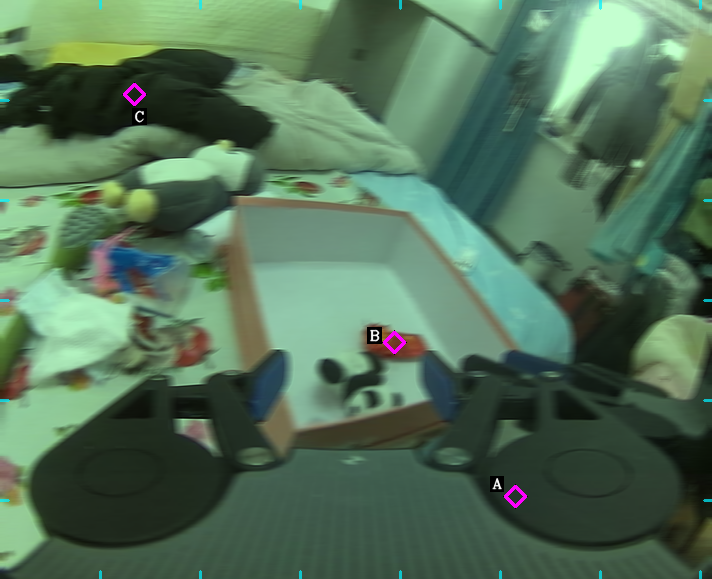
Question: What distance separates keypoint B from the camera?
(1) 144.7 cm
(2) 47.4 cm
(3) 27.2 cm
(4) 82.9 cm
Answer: (2)

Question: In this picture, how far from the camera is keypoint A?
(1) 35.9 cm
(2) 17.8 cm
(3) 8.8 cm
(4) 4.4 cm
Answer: (4)

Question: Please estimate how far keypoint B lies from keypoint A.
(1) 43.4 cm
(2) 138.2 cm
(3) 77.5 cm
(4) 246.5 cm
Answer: (1)

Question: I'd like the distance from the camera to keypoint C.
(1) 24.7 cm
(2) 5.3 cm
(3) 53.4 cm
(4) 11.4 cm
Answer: (3)

